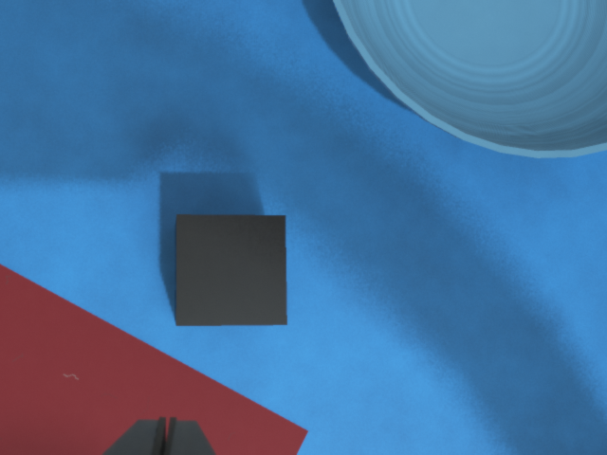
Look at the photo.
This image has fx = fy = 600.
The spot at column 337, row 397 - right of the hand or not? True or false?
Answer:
True
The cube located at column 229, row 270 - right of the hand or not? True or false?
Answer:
True
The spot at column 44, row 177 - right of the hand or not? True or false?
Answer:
False
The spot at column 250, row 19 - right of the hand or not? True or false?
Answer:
True
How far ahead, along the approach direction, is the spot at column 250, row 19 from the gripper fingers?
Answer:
Something like 19.4 cm.
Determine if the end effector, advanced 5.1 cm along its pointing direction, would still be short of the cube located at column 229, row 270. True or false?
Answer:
True
